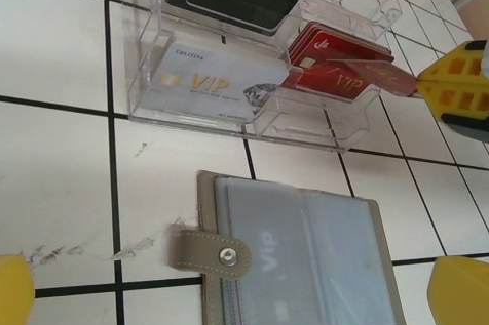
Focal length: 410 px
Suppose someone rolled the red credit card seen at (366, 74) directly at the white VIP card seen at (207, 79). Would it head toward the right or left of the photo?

left

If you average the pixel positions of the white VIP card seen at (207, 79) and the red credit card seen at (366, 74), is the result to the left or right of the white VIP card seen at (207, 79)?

right

